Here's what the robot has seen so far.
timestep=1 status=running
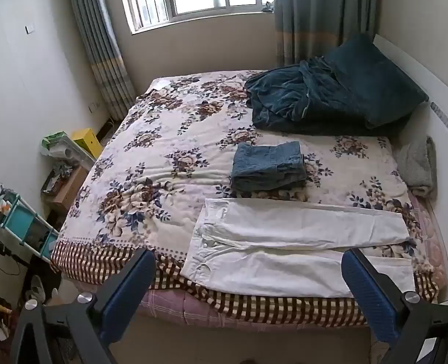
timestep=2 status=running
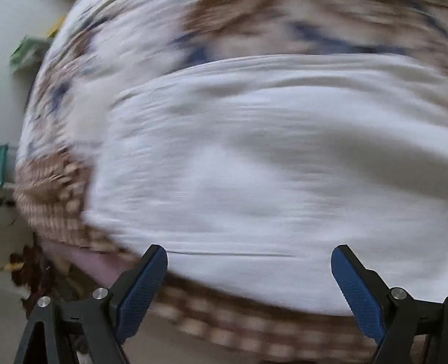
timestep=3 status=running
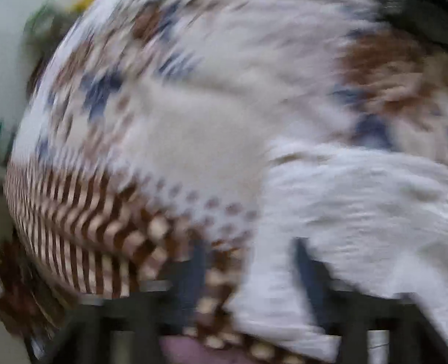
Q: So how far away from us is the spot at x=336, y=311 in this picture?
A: From the viewpoint of this photo, the spot at x=336, y=311 is 6cm away.
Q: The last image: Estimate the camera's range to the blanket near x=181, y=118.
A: The blanket near x=181, y=118 appears at a camera distance of 24cm.
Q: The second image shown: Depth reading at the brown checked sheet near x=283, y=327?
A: The z-distance from the camera to the brown checked sheet near x=283, y=327 is 16cm.
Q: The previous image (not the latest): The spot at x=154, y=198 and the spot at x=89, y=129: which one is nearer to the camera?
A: Between the spot at x=154, y=198 and the spot at x=89, y=129, the lens is nearest to the spot at x=154, y=198.
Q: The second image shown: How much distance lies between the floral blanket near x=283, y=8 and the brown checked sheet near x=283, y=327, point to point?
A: The estimated distance from the brown checked sheet near x=283, y=327 to the floral blanket near x=283, y=8 is 35cm.
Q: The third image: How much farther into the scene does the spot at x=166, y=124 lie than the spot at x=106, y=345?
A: The difference in camera distance, the spot at x=166, y=124 minus the spot at x=106, y=345, is 19cm.
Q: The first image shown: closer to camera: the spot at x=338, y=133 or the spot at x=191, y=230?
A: The nearer to the camera, of the spot at x=338, y=133 and the spot at x=191, y=230, is the spot at x=191, y=230.
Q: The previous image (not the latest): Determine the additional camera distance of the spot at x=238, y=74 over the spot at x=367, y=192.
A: The spot at x=238, y=74 is more remote from the camera than the spot at x=367, y=192 by 5cm.
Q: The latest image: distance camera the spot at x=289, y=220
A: The spot at x=289, y=220 has a depth from the camera of 17cm.
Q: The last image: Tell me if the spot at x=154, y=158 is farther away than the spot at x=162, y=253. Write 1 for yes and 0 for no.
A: 1
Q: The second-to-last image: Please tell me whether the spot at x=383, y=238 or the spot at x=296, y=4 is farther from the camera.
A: Between the spot at x=383, y=238 and the spot at x=296, y=4, the more distant from the lens is the spot at x=296, y=4.
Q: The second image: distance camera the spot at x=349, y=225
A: The distance between the lens and the spot at x=349, y=225 is 15cm.
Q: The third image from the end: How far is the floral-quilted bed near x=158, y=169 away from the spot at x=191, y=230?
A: Measured in 3D, the distance from the floral-quilted bed near x=158, y=169 to the spot at x=191, y=230 is 40cm.
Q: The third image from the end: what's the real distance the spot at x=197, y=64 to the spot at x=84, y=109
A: A straight line from the spot at x=197, y=64 to the spot at x=84, y=109 would be 131cm long.
